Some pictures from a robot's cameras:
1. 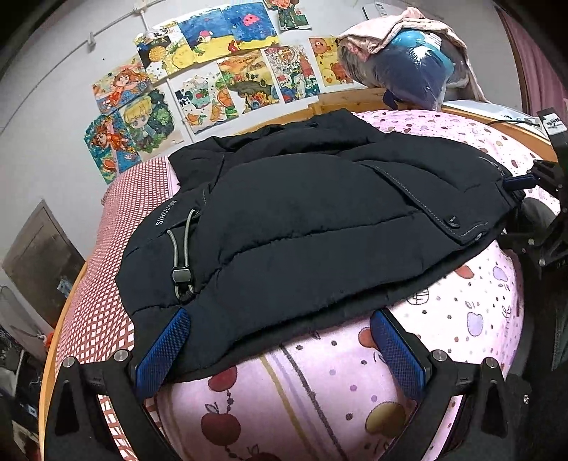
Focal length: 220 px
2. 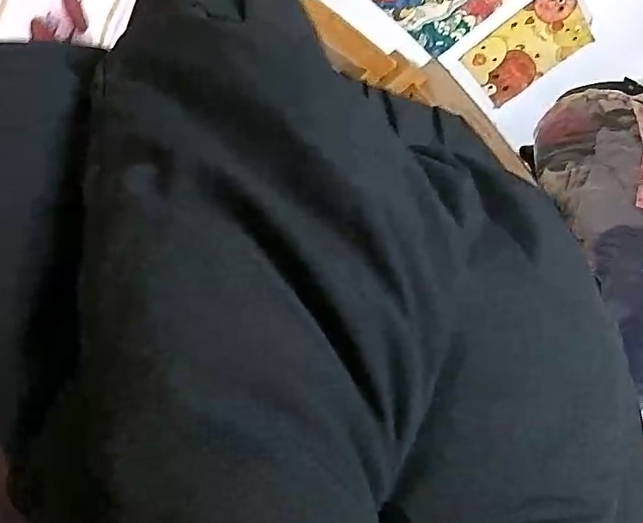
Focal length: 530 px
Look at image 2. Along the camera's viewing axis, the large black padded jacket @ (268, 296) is 99 millimeters out.
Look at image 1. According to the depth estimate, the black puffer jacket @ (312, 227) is 121 millimeters from the camera.
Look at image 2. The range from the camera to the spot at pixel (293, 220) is 108 millimeters.
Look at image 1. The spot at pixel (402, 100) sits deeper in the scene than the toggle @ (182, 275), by 416 millimeters.
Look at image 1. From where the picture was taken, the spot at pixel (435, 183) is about 150 millimeters away.
